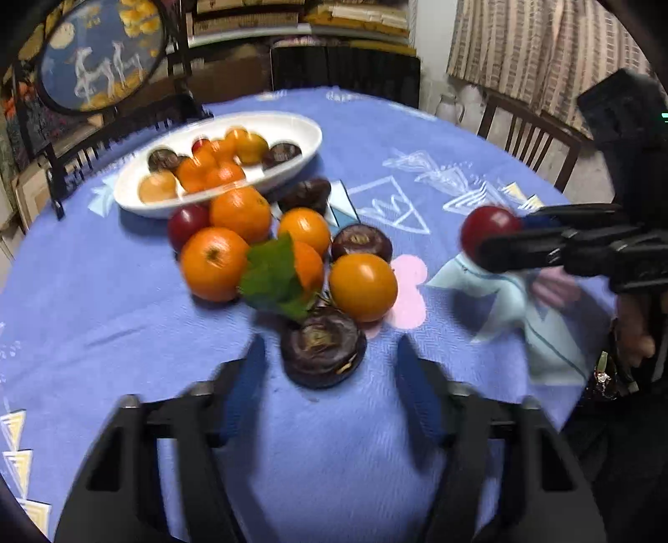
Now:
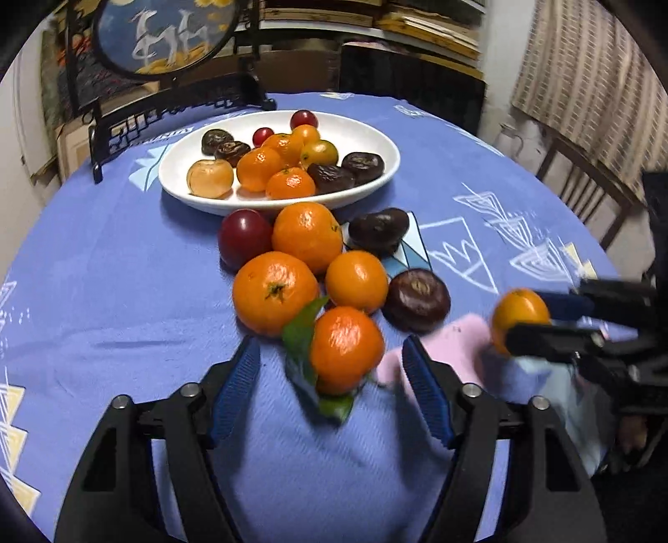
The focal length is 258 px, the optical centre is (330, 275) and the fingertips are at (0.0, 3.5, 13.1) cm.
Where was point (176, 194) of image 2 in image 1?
[130, 207]
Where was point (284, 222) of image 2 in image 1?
[217, 206]
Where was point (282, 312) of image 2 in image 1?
[220, 272]
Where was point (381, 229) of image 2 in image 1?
[303, 195]
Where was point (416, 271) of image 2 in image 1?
[350, 228]
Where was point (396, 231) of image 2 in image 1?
[318, 195]
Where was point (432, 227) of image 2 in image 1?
[361, 190]
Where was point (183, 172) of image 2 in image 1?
[134, 189]
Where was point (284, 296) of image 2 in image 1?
[220, 260]
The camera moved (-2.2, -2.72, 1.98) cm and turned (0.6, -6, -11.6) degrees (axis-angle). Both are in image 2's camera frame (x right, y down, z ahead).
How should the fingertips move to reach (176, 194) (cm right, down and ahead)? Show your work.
In image 1: (130, 207)
Lens distortion: too large to triangulate
Estimated depth ~ 16.6 cm
Right of the camera ~ -12.0 cm
Down from the camera ~ -6.3 cm
From the fingertips = (right, down, depth) - fingertips = (-12.0, -6.3, 16.6) - (0.0, 3.5, 13.1) = (-12.0, -9.8, 3.5) cm
Is that point where the fingertips would close? no
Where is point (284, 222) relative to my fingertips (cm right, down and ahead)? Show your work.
In image 1: (217, 206)
Lens distortion: too large to triangulate
Estimated depth ~ 14.6 cm
Right of the camera = (x - centre x) * depth / focal length = (284 - 330) * 14.6 / 258 = -2.6 cm
Down from the camera = (y - centre y) * depth / focal length = (222 - 275) * 14.6 / 258 = -3.0 cm
From the fingertips = (right, down, depth) - fingertips = (-2.6, -3.0, 14.6) - (0.0, 3.5, 13.1) = (-2.6, -6.5, 1.5) cm
Is that point where the fingertips would close? no
